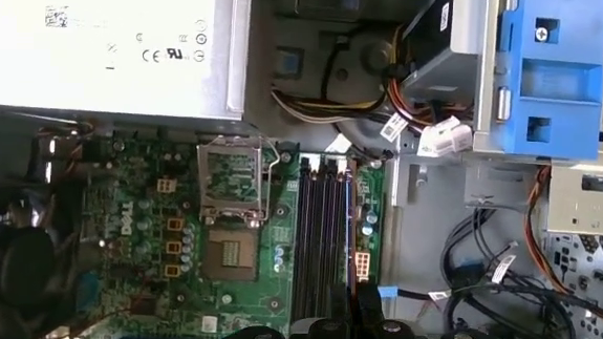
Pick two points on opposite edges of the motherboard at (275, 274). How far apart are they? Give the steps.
Physical size ≈ 22.9 cm
Edges: (91, 269), (376, 277)
Size in pixels = sqrt((376 - 91)^2 + (277 - 269)^2) = 285 px
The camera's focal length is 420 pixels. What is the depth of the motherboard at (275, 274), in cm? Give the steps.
Depth = focal length * physical size / size in pixels = 420 * 22.9 / 285 = 33.7 cm
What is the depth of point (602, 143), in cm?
19.0
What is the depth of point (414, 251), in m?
0.353
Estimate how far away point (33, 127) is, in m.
0.255
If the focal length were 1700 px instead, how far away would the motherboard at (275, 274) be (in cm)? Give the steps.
Depth = focal length * physical size / size in pixels = 1700 * 22.9 / 285 = 136.6 cm
